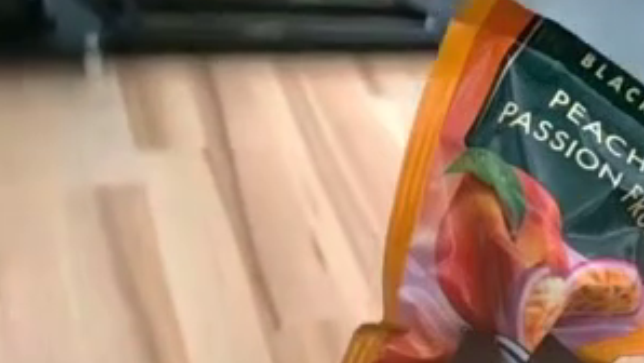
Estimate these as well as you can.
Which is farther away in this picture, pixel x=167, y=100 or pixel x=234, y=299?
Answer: pixel x=167, y=100
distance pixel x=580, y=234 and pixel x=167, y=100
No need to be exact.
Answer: about 45 cm
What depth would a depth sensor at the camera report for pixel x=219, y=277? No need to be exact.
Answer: about 42 cm
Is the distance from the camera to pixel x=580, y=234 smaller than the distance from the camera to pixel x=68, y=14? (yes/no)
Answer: yes
